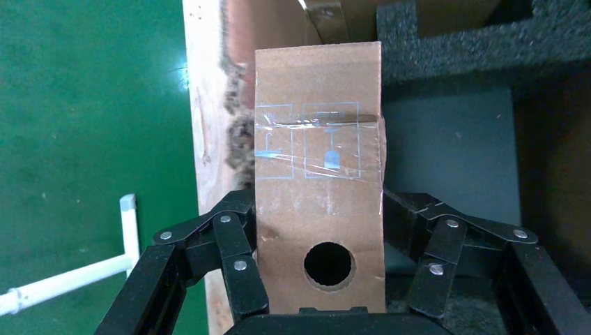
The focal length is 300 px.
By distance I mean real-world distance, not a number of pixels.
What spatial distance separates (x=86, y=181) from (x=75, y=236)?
0.337 feet

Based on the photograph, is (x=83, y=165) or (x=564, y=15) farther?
(x=83, y=165)

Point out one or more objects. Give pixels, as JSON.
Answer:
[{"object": "cardboard box", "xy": [319, 209]}]

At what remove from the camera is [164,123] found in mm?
465

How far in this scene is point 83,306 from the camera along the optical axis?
0.54 m

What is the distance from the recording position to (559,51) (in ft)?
0.88

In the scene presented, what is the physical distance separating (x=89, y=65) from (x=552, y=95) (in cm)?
62.7

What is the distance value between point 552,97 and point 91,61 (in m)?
0.62

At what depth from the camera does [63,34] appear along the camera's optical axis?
490 millimetres

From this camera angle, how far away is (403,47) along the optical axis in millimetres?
298

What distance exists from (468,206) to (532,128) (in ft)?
0.35

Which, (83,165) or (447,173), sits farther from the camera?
(83,165)

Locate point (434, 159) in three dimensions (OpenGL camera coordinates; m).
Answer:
(0.165, 0.014, -0.361)

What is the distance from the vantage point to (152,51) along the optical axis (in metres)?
0.46

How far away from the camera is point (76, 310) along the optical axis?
544mm

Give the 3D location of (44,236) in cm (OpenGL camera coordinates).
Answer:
(-44.9, -11.6, -53.6)

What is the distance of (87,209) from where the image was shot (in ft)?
1.68

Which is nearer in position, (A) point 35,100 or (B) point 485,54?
(B) point 485,54
